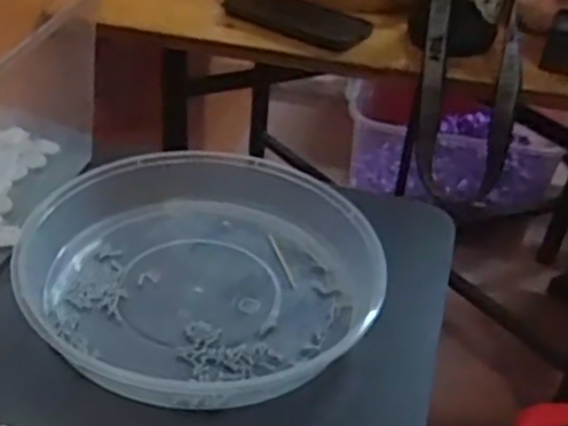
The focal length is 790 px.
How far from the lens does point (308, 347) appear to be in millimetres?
494

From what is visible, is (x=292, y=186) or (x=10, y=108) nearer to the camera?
(x=292, y=186)

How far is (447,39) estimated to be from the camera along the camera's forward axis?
86.5 cm

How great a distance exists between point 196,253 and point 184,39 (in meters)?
0.42

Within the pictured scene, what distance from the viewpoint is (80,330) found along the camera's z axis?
490 millimetres

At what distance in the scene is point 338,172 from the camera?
2230 mm

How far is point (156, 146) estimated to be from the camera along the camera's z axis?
138.8 centimetres

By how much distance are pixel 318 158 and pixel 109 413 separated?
5.983ft

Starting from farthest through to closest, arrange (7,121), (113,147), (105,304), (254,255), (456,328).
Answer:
(456,328) > (113,147) > (7,121) > (254,255) > (105,304)

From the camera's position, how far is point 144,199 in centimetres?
59.5

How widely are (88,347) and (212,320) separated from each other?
8.1cm

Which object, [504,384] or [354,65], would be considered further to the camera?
[504,384]

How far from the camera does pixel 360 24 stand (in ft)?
3.04

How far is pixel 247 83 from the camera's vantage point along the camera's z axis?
1200 mm

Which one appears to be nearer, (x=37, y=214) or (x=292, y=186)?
(x=37, y=214)

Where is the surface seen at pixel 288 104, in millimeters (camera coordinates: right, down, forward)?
(6, -281, 2119)

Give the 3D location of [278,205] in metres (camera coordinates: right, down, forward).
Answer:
(-0.005, -0.005, 0.599)

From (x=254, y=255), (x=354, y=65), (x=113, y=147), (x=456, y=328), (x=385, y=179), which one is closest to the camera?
(x=254, y=255)

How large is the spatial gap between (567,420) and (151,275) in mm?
510

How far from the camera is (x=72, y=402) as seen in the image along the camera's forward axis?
1.491 ft

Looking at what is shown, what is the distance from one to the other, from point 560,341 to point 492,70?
0.64 m

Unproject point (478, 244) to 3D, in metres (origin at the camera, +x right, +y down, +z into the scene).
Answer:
(0.425, 0.073, 1.815)

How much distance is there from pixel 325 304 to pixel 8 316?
8.20 inches
